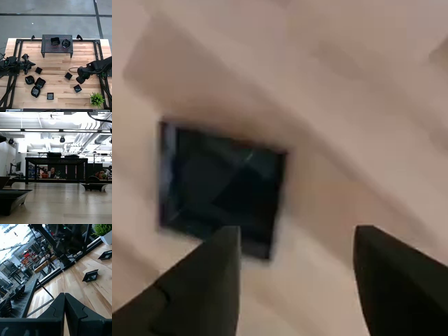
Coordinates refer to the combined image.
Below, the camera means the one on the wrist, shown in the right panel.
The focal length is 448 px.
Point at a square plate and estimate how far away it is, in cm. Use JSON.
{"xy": [222, 188], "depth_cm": 22.5}
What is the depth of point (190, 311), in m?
0.06
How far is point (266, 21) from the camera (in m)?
0.18
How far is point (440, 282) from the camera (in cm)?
7.3
